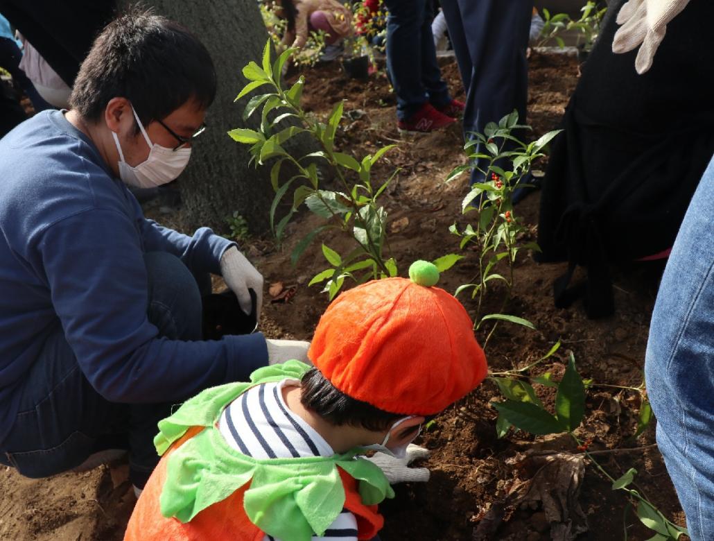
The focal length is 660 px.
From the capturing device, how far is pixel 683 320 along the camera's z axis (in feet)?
3.25

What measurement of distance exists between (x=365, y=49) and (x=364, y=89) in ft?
1.95

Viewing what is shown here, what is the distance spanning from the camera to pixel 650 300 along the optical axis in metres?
2.25

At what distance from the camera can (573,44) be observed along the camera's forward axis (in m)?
5.29

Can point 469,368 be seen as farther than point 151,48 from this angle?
No

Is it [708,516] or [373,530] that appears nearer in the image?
[708,516]

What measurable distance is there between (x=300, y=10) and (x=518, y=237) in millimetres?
3657

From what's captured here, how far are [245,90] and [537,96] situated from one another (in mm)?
2561

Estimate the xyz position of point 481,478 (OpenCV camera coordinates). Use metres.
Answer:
(0.35, 0.58, 1.83)

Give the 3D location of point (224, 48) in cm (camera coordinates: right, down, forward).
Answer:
(-60, -101, 299)

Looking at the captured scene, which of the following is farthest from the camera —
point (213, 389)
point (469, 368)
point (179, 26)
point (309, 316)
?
point (309, 316)

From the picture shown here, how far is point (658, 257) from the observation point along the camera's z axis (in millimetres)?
2170

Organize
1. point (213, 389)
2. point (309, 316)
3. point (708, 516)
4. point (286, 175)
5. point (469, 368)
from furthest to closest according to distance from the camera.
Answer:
point (286, 175) > point (309, 316) > point (213, 389) > point (469, 368) > point (708, 516)

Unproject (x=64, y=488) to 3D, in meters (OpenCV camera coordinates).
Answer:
(-0.97, 0.72, 2.17)

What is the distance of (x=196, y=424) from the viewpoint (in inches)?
54.6

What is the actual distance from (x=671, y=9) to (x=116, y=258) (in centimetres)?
142

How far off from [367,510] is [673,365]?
67cm

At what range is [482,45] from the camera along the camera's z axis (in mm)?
2658

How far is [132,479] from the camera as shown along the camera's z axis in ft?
6.56

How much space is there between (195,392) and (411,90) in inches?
90.3

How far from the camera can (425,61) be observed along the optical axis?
3.73 metres

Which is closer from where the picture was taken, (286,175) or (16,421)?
(16,421)

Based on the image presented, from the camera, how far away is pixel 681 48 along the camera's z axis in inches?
74.2
